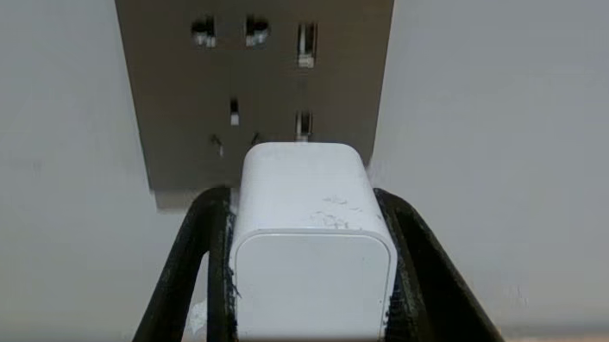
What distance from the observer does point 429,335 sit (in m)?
0.078

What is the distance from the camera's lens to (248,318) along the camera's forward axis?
0.285 feet

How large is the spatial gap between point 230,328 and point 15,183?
0.144 metres

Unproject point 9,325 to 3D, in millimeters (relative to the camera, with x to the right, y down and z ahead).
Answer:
(-134, 70, 236)

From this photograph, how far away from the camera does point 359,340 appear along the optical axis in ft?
0.299

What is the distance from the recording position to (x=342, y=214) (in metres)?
0.087

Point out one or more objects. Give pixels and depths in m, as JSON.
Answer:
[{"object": "adapter", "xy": [312, 291], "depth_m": 0.086}, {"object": "wall socket", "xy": [254, 68], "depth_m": 0.179}]

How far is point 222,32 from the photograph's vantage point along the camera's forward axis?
0.171 m

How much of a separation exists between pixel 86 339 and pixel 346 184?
20.0 centimetres

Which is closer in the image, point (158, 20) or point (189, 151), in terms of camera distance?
point (158, 20)

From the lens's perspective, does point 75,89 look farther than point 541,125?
No

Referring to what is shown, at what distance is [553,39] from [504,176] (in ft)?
0.169

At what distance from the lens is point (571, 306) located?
26.0 centimetres

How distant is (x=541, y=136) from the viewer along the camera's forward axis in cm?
21.1

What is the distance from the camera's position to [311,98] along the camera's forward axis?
18.7 centimetres

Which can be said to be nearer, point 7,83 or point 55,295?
point 7,83

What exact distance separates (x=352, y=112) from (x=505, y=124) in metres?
0.057

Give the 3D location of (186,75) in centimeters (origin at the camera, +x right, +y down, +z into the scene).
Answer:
(-3.7, -3.0, 17.7)
